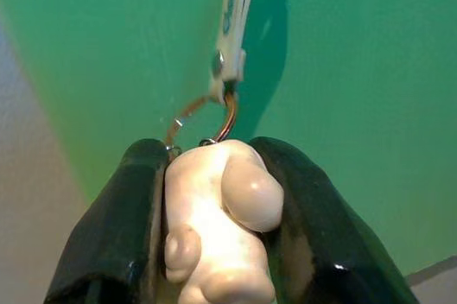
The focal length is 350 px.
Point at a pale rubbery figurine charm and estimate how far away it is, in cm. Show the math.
Position in the image: (224, 198)
Opposite edges: (167, 229), (267, 231)
Span in the image = √((267 − 167)² + (231 − 229)²) = 100 px
True span ≈ 2.1 cm
Depth = focal length × true span / span in the image = 350 × 2.1 / 100 = 7.3 cm
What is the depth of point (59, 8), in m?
0.11
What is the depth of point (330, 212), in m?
0.06
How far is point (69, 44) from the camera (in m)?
0.12
